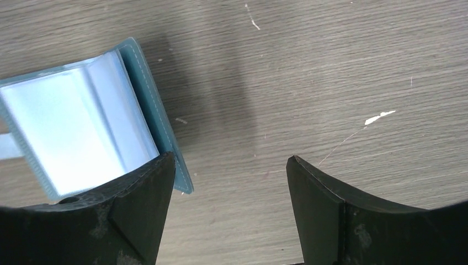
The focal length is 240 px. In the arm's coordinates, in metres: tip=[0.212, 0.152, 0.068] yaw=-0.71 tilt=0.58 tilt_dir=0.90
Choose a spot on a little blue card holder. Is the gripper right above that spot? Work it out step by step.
Little blue card holder: pixel (83, 114)
Spot straight below the gripper: (233, 132)
Gap right in the image ≈ -0.116 m
Gap up in the image ≈ 0.019 m
Image right, in the arm's axes = (cos(yaw), sin(yaw)) = (cos(-0.71), sin(-0.71)) = (0.758, -0.652)
Image up, in the arm's axes = (-sin(yaw), cos(yaw)) = (0.652, 0.758)
Move = gap right * image right + gap up * image up = -0.116 * (0.758, -0.652) + 0.019 * (0.652, 0.758) = (-0.076, 0.090) m
Goal = tip + move = (0.212, 0.152) + (-0.076, 0.090) = (0.136, 0.242) m
Length of the move = sqrt((-0.076)^2 + 0.090^2) = 0.118 m
Lined up (within 0.02 m)? 0.118 >= 0.02, so no
